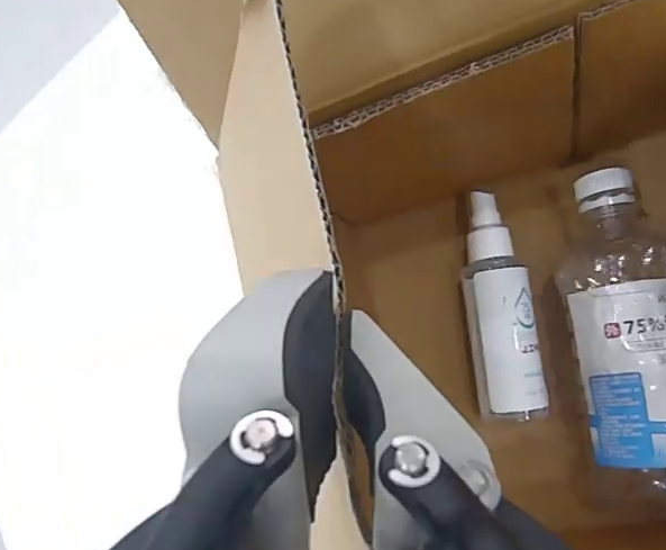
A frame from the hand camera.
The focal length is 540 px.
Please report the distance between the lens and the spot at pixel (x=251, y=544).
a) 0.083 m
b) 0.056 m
a
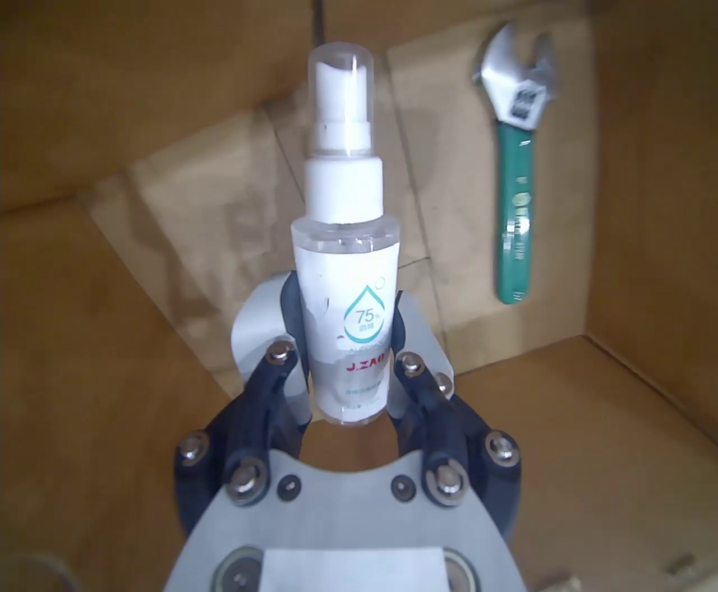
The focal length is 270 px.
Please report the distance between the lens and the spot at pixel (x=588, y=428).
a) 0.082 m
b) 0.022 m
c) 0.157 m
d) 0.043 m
c
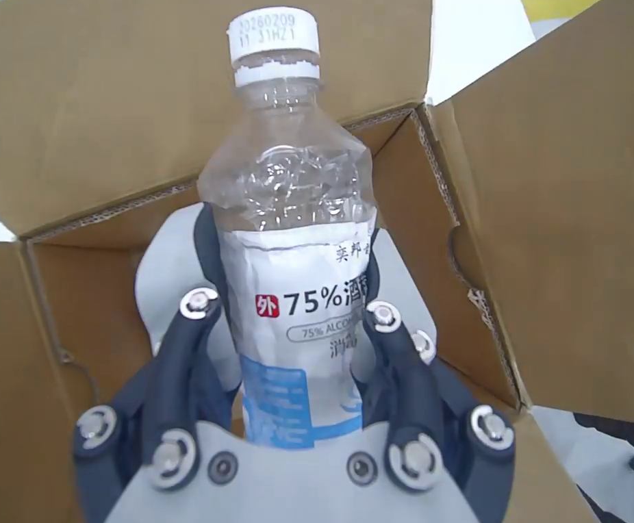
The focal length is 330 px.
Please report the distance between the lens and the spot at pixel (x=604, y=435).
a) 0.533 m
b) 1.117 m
b
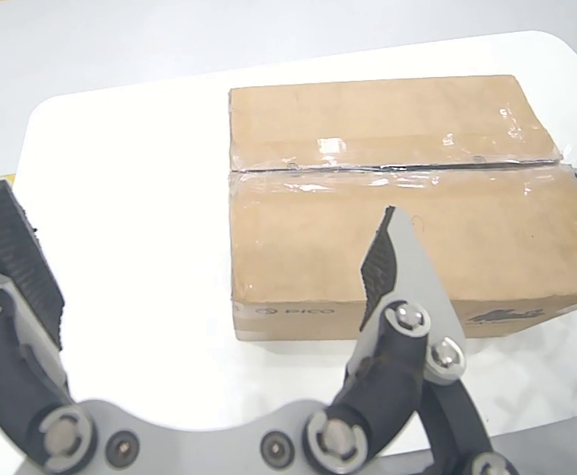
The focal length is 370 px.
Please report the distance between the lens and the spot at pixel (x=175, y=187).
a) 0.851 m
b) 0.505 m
b
